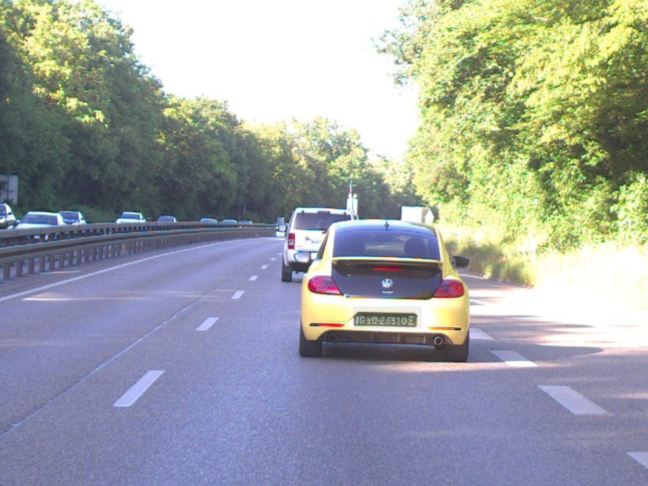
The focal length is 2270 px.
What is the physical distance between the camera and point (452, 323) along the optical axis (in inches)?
880

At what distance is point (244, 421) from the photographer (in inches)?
643

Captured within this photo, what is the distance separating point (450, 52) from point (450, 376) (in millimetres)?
41489

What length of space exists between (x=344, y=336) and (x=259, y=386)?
3.30m

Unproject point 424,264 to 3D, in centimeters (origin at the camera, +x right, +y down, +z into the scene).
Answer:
(100, 21, 2265)

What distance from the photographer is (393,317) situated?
73.4 ft

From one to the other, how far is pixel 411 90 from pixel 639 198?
493 inches

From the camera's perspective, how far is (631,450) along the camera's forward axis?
48.7 feet

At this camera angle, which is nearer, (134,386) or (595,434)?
(595,434)

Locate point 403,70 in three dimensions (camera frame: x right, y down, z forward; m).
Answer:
(2.63, -5.68, 75.47)

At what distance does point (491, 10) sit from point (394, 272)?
40.0 m

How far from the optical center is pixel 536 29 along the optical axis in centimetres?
5562

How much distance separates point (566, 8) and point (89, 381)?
119 feet

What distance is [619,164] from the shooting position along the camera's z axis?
78982mm

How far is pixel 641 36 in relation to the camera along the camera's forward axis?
50.7 m

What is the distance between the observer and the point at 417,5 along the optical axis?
75.5 meters

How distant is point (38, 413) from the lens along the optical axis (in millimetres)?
16450

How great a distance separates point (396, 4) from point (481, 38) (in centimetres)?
1457

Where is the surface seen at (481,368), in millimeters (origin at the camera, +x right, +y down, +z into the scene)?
(1550, 1232, 22348)
